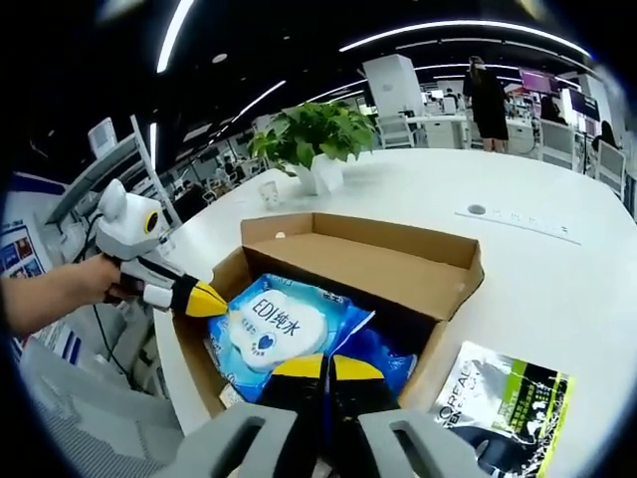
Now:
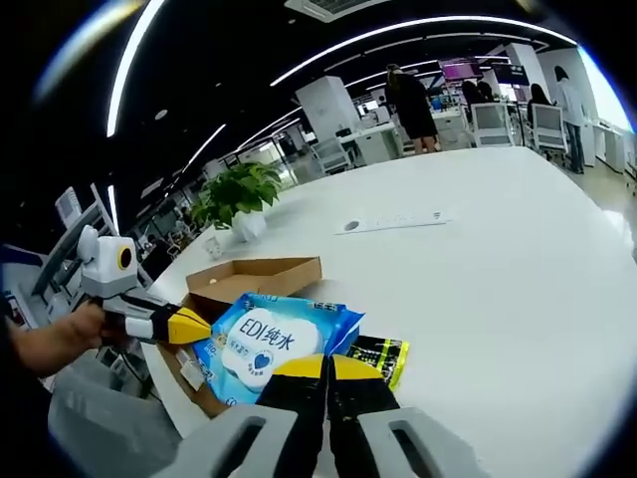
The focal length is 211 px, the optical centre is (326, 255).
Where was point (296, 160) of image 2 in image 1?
hidden
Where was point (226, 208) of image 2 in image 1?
[306, 146]
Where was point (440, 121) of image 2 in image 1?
[512, 128]
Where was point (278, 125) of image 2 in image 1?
[337, 94]
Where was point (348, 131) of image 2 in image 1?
[412, 114]
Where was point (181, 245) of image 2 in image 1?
[218, 193]
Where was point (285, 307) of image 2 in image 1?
moved
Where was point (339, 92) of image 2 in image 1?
[408, 73]
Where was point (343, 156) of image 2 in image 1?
[407, 136]
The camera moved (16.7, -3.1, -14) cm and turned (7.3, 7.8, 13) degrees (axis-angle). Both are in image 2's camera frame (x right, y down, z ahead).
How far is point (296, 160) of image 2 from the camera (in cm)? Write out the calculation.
Match in image 1: hidden, so can't triangulate
Depth by eye ≈ 538.7 cm
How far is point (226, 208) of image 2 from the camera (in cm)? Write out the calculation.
Match in image 1: (306, 146)
Lens distortion: too large to triangulate
Depth by eye ≈ 63.2 cm
